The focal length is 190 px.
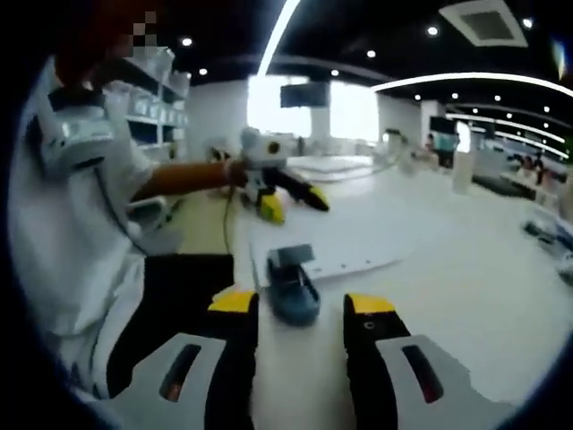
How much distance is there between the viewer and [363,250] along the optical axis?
20.3 cm

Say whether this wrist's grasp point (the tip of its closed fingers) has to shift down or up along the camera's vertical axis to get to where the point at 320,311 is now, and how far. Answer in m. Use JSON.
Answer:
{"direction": "down", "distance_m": 0.022}

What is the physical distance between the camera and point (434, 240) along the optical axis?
0.680 ft

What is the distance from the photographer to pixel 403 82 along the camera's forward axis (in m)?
3.651

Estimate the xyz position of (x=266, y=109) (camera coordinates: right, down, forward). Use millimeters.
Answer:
(-753, -2391, 4113)

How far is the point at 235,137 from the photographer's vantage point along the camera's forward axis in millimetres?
4102

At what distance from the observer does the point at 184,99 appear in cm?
272.3

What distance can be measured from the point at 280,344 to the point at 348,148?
516.7 centimetres

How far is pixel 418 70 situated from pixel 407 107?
5.210 feet

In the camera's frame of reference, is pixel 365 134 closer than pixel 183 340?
No

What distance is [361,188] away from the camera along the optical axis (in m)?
0.447

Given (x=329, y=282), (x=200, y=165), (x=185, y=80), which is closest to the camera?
(x=329, y=282)

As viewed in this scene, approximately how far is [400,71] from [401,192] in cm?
507.0

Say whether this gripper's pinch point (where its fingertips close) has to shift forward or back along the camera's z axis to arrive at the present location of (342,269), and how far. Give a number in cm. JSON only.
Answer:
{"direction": "forward", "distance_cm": 4.7}

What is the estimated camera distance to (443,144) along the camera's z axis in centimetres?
310.4

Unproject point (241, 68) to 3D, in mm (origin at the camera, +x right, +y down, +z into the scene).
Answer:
(-1363, -3399, 3544)

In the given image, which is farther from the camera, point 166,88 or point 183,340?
point 166,88

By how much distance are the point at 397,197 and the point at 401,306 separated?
30.9cm

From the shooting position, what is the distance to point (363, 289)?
5.75 inches

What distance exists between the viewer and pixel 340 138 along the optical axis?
469.4 centimetres

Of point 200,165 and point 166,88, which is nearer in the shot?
point 200,165

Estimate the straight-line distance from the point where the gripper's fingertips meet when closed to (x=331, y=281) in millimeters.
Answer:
38

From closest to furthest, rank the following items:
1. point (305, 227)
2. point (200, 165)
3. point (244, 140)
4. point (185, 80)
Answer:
1. point (305, 227)
2. point (244, 140)
3. point (200, 165)
4. point (185, 80)

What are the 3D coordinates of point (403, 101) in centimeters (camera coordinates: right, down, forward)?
(317.2, -322.6, 441.9)

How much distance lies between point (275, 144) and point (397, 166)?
658mm

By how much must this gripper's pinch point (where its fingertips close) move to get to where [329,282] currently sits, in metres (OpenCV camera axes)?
(0.017, 0.010, 0.030)

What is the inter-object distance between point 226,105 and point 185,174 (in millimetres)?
4362
